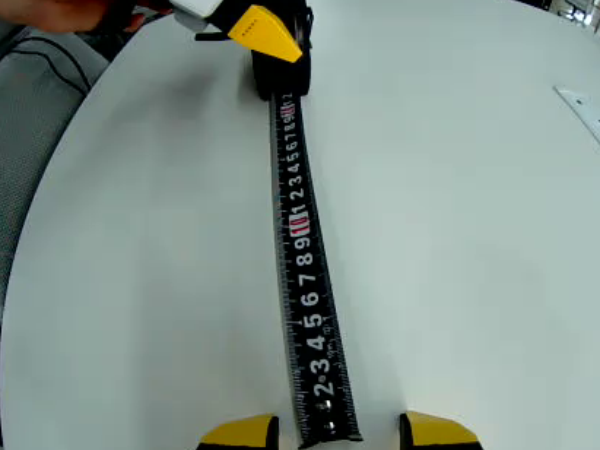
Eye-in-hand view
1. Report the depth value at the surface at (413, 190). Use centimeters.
17.1 cm
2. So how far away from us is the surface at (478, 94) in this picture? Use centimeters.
22.2 cm
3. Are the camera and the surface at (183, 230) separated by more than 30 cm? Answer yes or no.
No
